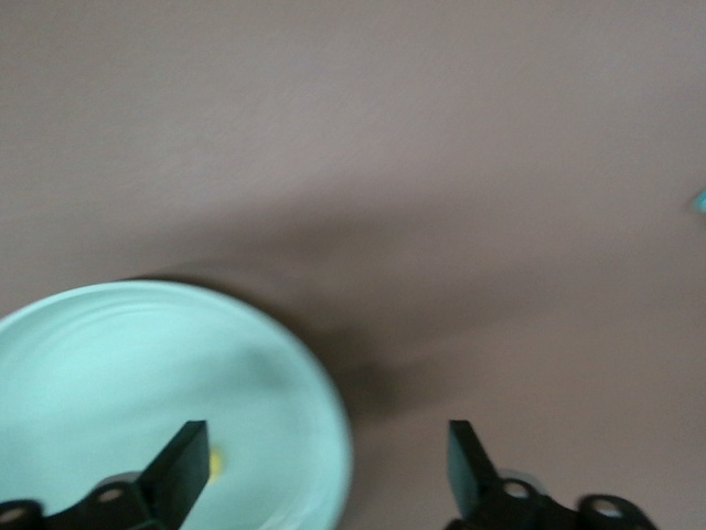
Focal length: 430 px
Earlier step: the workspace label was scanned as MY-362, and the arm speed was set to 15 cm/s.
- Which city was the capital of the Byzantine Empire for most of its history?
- Constantinople.
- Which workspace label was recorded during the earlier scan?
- The recorded workspace label was MY-362.
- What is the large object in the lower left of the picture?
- A pale blue-green plate.
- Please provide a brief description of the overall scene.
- A round, pale blue-green plate rests on a plain brownish-grey surface, with a small yellow item partly visible behind one of the black gripper fingers. A soft shadow falls across the surface beside the plate. A small part of a turquoise object is visible at the right edge.
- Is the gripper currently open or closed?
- It is open.
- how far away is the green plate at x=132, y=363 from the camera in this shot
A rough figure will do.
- around 21 centimeters
